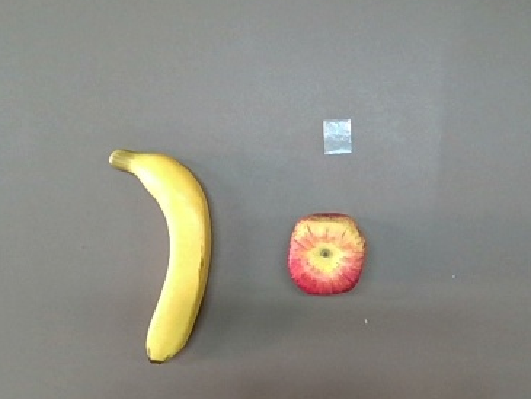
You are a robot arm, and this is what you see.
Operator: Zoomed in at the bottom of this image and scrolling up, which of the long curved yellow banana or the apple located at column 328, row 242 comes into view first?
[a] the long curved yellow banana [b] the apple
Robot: [b] the apple
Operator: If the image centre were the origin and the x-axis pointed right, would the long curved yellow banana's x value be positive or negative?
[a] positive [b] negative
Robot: [b] negative
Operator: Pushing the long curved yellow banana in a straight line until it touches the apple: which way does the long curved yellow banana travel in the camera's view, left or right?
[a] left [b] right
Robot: [b] right
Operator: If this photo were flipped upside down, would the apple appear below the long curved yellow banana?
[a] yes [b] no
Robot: [b] no
